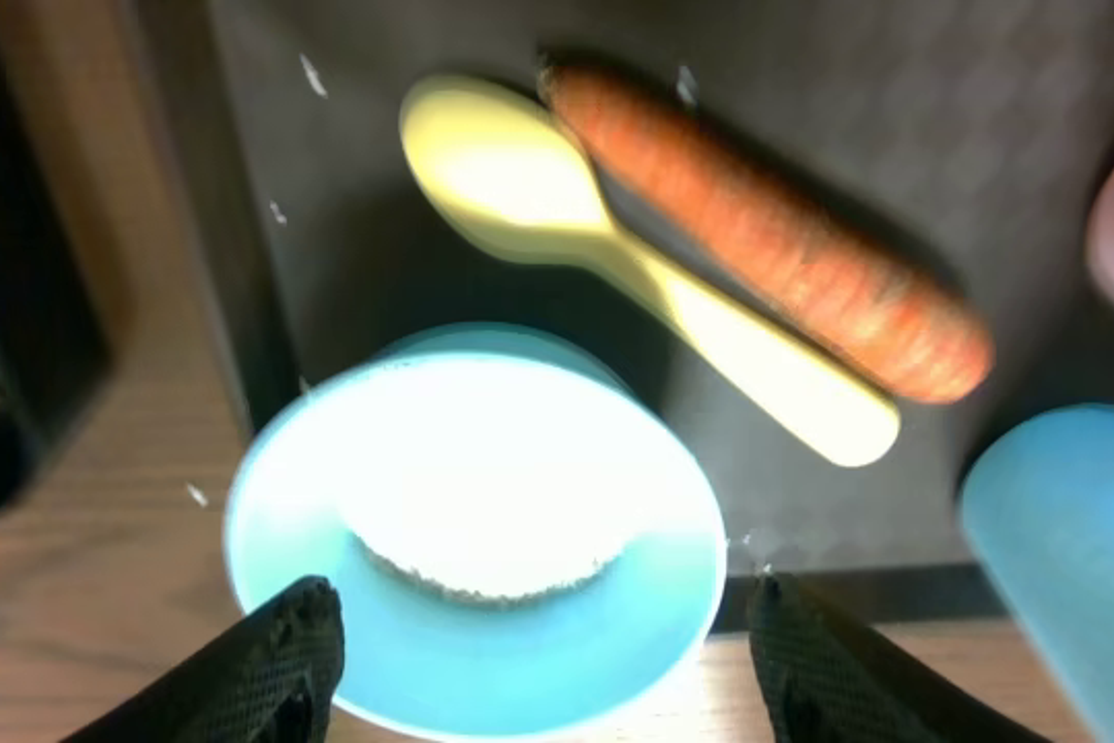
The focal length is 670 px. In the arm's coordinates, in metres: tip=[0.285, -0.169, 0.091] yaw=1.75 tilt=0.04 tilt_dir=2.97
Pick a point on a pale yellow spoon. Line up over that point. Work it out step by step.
Pale yellow spoon: pixel (504, 174)
Spot straight below the gripper: (531, 347)
Error right in the image ~ -0.007 m
Error up in the image ~ 0.048 m
Image right, in the arm's axes = (cos(yaw), sin(yaw)) = (cos(1.75), sin(1.75)) = (-0.178, 0.984)
Image up, in the arm's axes = (-sin(yaw), cos(yaw)) = (-0.984, -0.178)
Move = error right * image right + error up * image up = -0.007 * (-0.178, 0.984) + 0.048 * (-0.984, -0.178) = (-0.046, -0.015) m
New position = tip + move = (0.285, -0.169) + (-0.046, -0.015) = (0.239, -0.184) m
Length of the move = sqrt((-0.046)**2 + (-0.015)**2) = 0.048 m
Lined up already (within 0.02 m)? 0.048 >= 0.02, so no
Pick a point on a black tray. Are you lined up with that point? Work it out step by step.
Black tray: pixel (954, 112)
Spot straight below the gripper: (531, 347)
Error right in the image ~ 0.101 m
Error up in the image ~ 0.063 m
Image right, in the arm's axes = (cos(yaw), sin(yaw)) = (cos(1.75), sin(1.75)) = (-0.178, 0.984)
Image up, in the arm's axes = (-sin(yaw), cos(yaw)) = (-0.984, -0.178)
Move = error right * image right + error up * image up = 0.101 * (-0.178, 0.984) + 0.063 * (-0.984, -0.178) = (-0.080, 0.088) m
New position = tip + move = (0.285, -0.169) + (-0.080, 0.088) = (0.205, -0.081) m
Length of the move = sqrt((-0.080)**2 + 0.088**2) = 0.119 m
Lined up (within 0.02 m)? 0.119 >= 0.02, so no
